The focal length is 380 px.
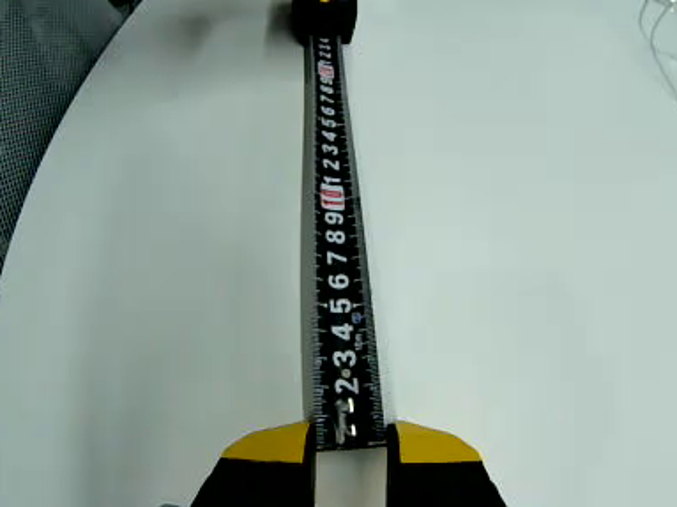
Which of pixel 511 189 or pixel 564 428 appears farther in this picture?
pixel 511 189

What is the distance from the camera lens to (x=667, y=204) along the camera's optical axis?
18.2cm

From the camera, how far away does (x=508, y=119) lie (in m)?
0.206

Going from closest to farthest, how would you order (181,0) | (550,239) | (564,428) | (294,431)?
(294,431), (564,428), (550,239), (181,0)

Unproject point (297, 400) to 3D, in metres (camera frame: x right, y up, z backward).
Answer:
(-0.016, -0.056, -0.135)

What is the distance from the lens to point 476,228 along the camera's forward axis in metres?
0.170

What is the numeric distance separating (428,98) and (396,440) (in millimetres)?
193

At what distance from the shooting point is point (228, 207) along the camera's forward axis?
6.81 inches

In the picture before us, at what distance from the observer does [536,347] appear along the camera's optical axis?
0.144 m

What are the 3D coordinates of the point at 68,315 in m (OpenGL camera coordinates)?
(-0.131, -0.031, -0.145)

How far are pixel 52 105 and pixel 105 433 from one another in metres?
0.263

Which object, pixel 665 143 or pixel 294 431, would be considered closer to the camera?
pixel 294 431

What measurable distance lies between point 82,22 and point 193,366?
0.341m

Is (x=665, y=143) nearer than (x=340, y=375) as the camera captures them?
No

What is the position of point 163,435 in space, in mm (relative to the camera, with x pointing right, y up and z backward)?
(-70, -73, -126)

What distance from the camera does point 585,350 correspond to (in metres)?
0.142

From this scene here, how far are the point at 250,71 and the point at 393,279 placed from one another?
0.547ft

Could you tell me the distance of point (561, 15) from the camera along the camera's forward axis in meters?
0.295

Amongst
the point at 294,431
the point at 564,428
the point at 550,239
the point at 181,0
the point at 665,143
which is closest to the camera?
the point at 294,431

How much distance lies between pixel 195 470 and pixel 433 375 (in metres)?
0.102

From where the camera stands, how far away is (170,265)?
159mm

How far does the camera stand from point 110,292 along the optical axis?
0.152 m

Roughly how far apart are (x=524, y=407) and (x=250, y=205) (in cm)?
15.2
